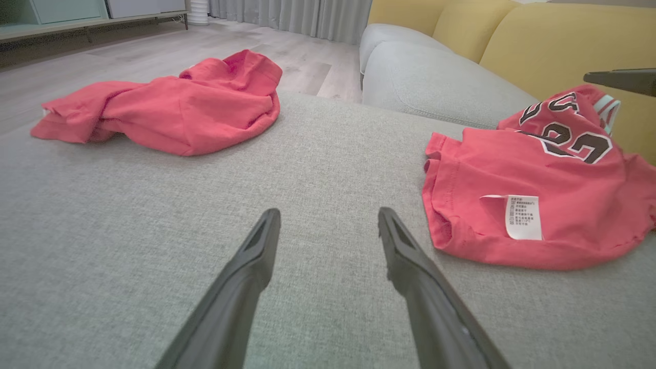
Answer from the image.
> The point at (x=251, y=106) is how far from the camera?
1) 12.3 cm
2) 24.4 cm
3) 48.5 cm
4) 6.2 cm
2) 24.4 cm
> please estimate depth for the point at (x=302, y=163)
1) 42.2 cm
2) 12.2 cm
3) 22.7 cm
3) 22.7 cm
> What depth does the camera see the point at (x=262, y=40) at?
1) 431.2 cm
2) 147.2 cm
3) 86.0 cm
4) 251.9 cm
4) 251.9 cm
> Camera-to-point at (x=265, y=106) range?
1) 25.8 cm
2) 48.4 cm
1) 25.8 cm
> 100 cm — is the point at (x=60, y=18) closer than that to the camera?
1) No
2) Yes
1) No
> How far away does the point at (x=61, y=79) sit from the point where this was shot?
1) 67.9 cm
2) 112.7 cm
2) 112.7 cm
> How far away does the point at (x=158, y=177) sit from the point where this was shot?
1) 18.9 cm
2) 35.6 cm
1) 18.9 cm
